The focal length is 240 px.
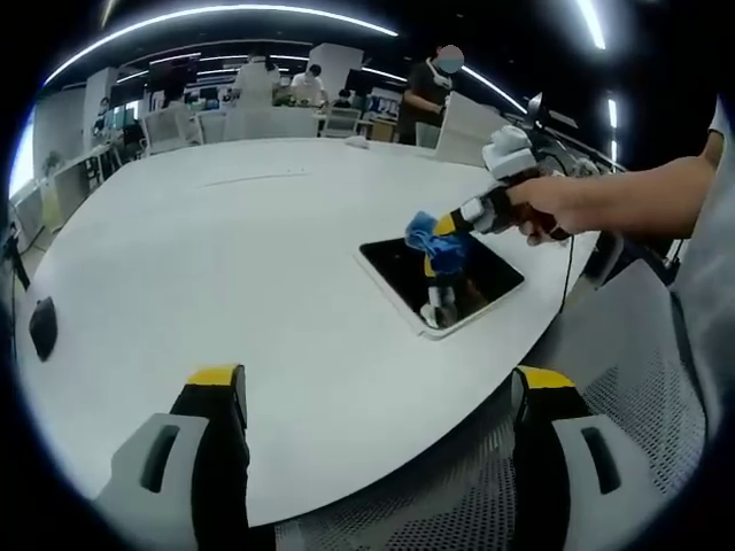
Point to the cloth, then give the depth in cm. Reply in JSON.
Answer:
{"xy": [432, 237], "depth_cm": 34.9}

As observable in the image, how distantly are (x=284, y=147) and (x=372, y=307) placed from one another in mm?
879

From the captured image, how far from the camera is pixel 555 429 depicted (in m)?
0.054

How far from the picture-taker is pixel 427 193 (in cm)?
60.5

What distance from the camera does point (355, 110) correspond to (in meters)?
2.530

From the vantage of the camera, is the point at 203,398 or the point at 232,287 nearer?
the point at 203,398

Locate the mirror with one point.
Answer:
(436, 276)

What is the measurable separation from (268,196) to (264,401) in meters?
0.406

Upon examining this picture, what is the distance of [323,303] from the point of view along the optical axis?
0.253 m

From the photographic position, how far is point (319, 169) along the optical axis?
622 mm

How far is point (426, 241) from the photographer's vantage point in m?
0.345

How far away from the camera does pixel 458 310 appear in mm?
275

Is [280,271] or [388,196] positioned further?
[388,196]

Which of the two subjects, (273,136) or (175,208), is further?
(273,136)

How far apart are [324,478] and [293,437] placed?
3.8cm

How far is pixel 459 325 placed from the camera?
0.850ft

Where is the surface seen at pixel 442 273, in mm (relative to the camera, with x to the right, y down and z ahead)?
(89, -9, 325)

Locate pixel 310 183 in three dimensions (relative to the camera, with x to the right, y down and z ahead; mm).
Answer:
(-157, -229, 524)

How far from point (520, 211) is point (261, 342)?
0.336 metres
